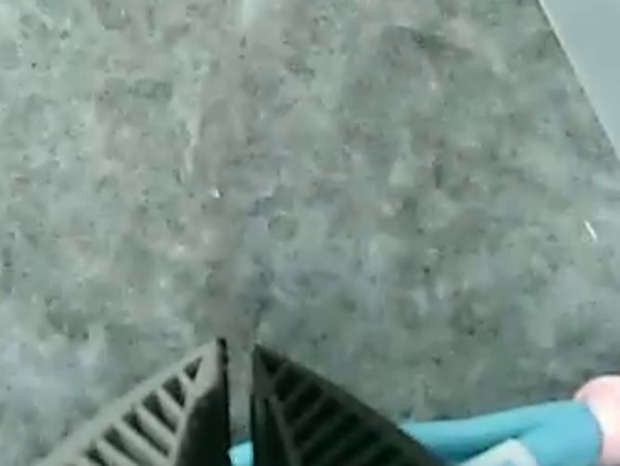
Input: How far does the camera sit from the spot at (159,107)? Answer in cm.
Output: 16
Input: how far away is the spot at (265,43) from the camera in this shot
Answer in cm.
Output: 17
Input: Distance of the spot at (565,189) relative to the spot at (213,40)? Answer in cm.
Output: 7
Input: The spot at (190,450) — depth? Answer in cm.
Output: 11
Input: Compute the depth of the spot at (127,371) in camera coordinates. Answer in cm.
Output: 15
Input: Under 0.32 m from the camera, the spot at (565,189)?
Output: yep
